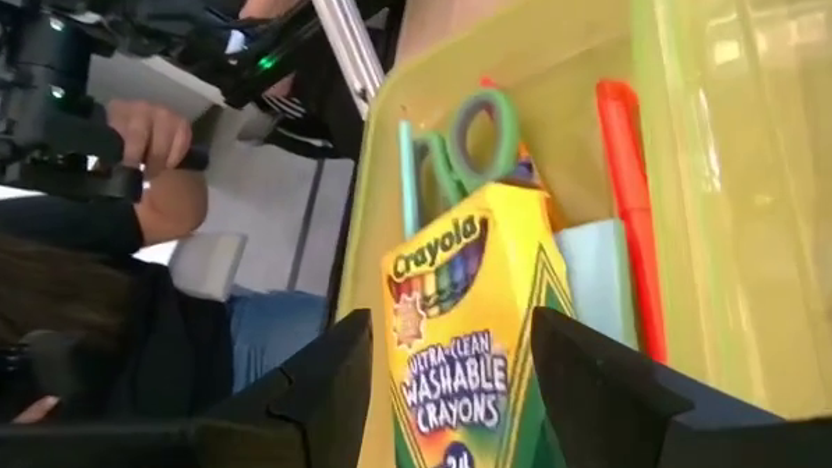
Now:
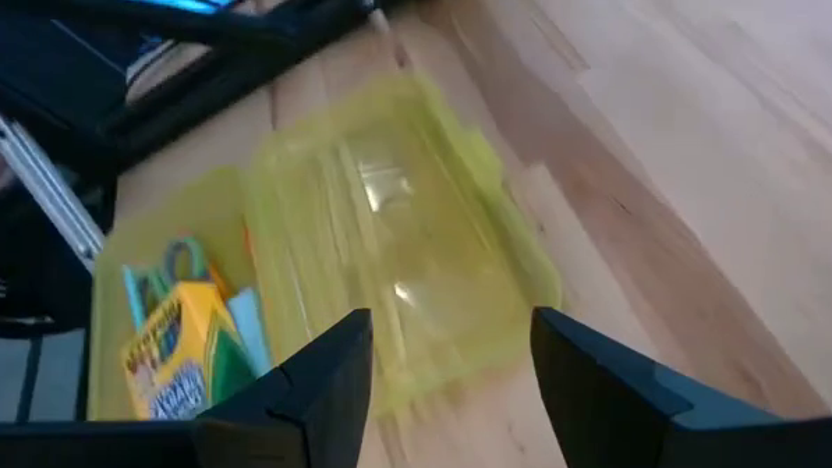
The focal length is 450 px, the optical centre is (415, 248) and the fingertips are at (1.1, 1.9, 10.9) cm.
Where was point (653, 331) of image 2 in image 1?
out of view
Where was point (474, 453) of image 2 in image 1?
out of view
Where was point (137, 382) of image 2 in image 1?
[397, 317]
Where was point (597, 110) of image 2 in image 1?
out of view
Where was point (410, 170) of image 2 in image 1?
out of view
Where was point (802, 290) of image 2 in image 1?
out of view
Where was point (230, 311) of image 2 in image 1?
[562, 251]
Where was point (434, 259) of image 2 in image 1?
out of view
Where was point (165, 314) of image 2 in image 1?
[455, 228]
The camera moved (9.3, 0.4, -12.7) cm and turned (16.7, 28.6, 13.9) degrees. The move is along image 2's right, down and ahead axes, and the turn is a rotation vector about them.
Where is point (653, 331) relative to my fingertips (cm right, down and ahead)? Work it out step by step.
In image 1: out of view, so can't triangulate
Depth by eye ≈ 20.7 cm
Right of the camera = (x - centre x) × depth / focal length = (653 - 415) × 20.7 / 450 = 10.9 cm
Down from the camera = (y - centre y) × depth / focal length = (331 - 248) × 20.7 / 450 = 3.8 cm
From the fingertips = (right, down, depth) - fingertips = (10.9, 3.8, 20.7) - (1.1, 1.9, 10.9) = (9.8, 1.9, 9.8) cm
Between the fingers? no
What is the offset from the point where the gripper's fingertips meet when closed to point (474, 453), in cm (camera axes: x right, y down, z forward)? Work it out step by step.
In image 1: out of view, so can't triangulate
Depth by eye ≈ 21.6 cm
Right of the camera = (x - centre x) × depth / focal length = (474 - 415) × 21.6 / 450 = 2.8 cm
Down from the camera = (y - centre y) × depth / focal length = (453 - 248) × 21.6 / 450 = 9.8 cm
From the fingertips = (right, down, depth) - fingertips = (2.8, 9.8, 21.6) - (1.1, 1.9, 10.9) = (1.7, 7.9, 10.7) cm
Between the fingers? no
